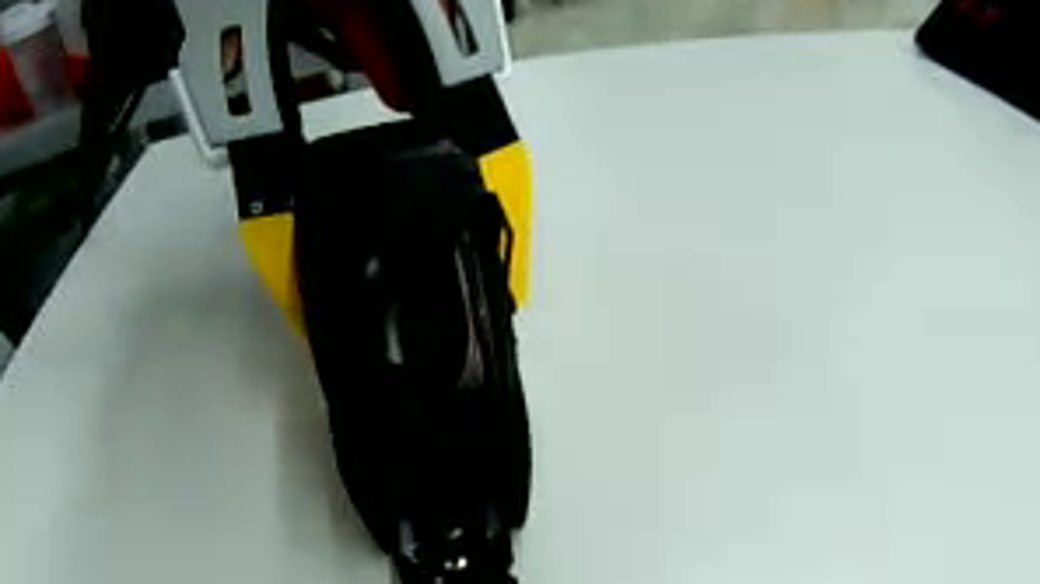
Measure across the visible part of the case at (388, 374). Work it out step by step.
Actual size ~ 4.6 cm
Opposite edges: (319, 380), (515, 364)
Size in pixels = sqrt((515 - 319)**2 + (380 - 364)**2) = 197 px
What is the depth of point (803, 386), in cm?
20.5
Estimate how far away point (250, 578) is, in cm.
17.2
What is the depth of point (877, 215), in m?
0.284
